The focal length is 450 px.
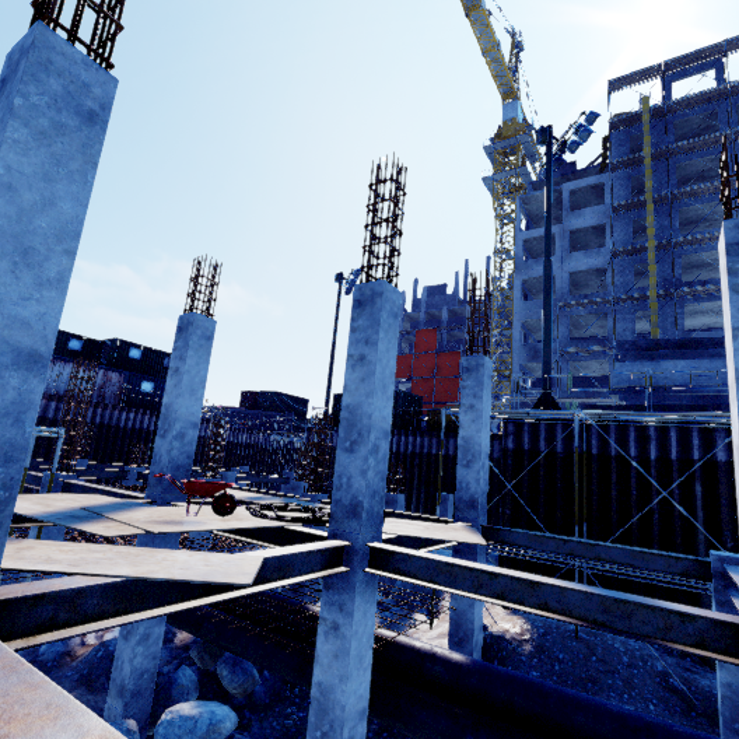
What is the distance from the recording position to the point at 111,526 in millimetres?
5969

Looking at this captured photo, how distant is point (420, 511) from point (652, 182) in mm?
31085

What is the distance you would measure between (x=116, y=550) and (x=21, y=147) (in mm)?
3804

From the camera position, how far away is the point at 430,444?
997 inches

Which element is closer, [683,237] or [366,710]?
[366,710]

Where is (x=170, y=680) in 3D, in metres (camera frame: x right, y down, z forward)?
(-4.27, 6.68, 9.55)

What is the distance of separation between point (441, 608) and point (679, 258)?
110ft

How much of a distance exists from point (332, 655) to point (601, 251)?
39947 millimetres

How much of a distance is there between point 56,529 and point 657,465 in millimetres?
16638

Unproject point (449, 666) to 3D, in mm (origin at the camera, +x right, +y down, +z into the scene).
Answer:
(1399, 5174, 7759)

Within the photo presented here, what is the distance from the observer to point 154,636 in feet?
29.6

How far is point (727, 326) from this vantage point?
5.03 m

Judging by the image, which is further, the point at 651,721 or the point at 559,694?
the point at 559,694

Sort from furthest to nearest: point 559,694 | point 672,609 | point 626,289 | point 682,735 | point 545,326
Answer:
1. point 626,289
2. point 545,326
3. point 559,694
4. point 682,735
5. point 672,609

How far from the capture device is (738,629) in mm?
4375

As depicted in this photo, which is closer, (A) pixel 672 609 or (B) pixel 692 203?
(A) pixel 672 609

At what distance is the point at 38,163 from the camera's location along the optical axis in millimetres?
3300

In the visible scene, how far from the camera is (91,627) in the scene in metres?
3.64

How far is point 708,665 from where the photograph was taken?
36.5 feet

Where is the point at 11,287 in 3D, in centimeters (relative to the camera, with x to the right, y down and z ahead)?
(-250, -57, 313)

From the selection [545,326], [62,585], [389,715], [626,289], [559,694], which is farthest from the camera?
[626,289]

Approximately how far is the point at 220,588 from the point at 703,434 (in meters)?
13.2

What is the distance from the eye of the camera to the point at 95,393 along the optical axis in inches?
1148
